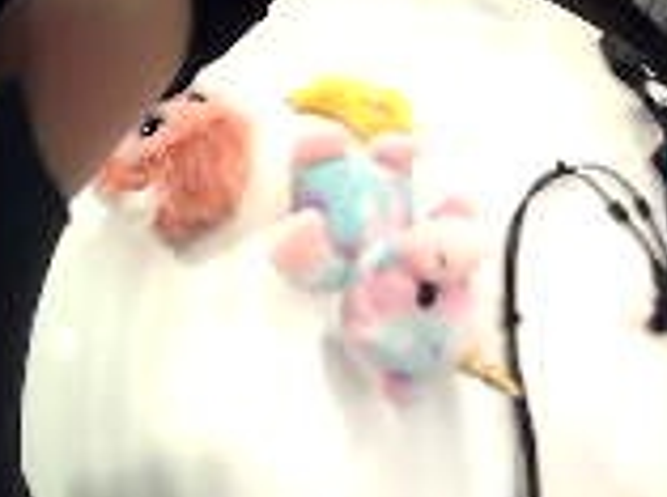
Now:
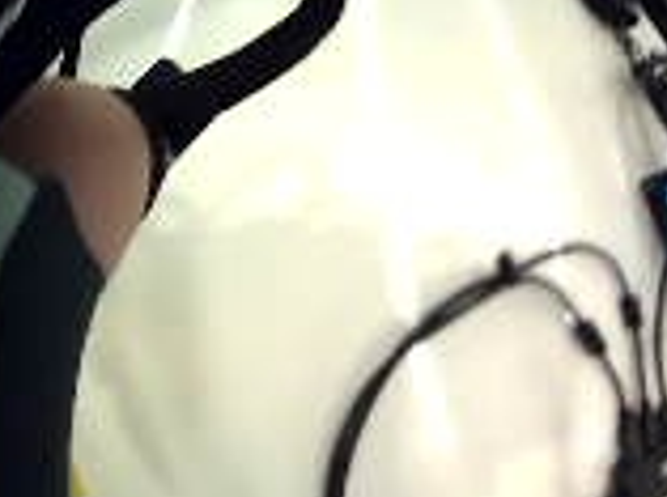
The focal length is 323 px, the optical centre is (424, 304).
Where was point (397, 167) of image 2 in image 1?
[505, 115]
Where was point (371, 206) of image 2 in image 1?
[493, 124]
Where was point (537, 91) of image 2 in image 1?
[580, 103]
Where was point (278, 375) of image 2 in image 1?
[444, 167]
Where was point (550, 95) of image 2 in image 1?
[588, 106]
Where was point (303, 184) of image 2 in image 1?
[462, 110]
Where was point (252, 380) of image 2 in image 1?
[430, 166]
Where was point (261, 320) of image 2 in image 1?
[439, 147]
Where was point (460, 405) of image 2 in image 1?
[538, 210]
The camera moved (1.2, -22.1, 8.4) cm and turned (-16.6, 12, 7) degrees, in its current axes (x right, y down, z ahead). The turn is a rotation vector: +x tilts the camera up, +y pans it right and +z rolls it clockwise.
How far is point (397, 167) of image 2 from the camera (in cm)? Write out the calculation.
In image 1: (505, 115)
Lens distortion: too large to triangulate
Depth by eye ≈ 16.4 cm
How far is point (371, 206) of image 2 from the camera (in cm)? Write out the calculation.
In image 1: (493, 124)
Lens distortion: too large to triangulate
Depth by eye ≈ 15.7 cm
